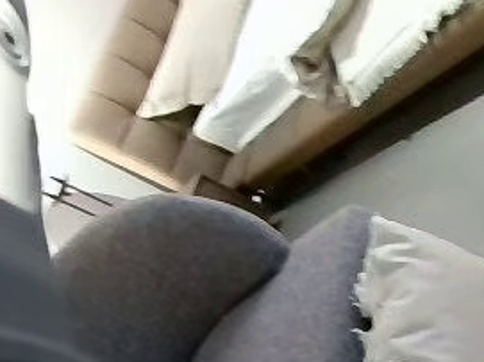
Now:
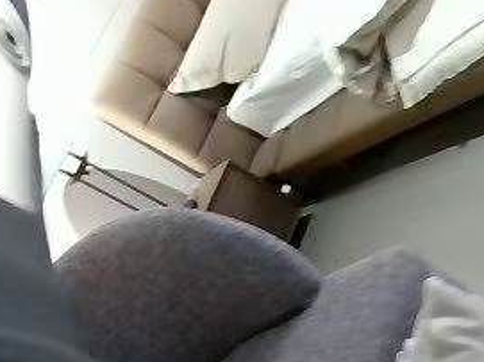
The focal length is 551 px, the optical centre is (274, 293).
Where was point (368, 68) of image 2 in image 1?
[319, 74]
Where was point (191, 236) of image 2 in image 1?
[173, 216]
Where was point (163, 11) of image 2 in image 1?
[128, 44]
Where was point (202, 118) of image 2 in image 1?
[172, 139]
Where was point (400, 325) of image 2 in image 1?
[356, 263]
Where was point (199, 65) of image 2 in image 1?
[165, 90]
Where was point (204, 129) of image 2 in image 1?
[175, 149]
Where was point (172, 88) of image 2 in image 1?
[142, 113]
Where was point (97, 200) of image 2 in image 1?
[78, 220]
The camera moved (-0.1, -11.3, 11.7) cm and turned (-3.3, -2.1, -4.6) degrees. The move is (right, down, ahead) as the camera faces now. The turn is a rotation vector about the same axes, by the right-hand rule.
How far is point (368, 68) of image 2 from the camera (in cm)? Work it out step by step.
Match in image 1: (319, 74)
Lens distortion: small
Without the rotation = (319, 74) rotated by (3.3, 2.1, 4.6) degrees = (360, 41)
Parallax in y = 41 - 68 = -27 px
Pixels from centre = 41 - 293 = -252 px
Depth = (focal length × move down - pixels from centre × move ahead) / parallax = (551 × (-11.3) - (-252) × 11.7) / (-27) = (-6226.3 - (-2948.4)) / (-27) = -3277.9 / (-27) = 121.4 cm
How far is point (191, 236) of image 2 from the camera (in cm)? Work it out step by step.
Match in image 1: (173, 216)
Lens distortion: small
Without the rotation = (173, 216) rotated by (3.3, 2.1, 4.6) degrees = (201, 177)
Parallax in y = 177 - 236 = -59 px
Pixels from centre = 177 - 293 = -116 px
Depth = (focal length × move down - pixels from centre × move ahead) / parallax = (551 × (-11.3) - (-116) × 11.7) / (-59) = (-6226.3 - (-1357.2)) / (-59) = -4869.1 / (-59) = 82.5 cm
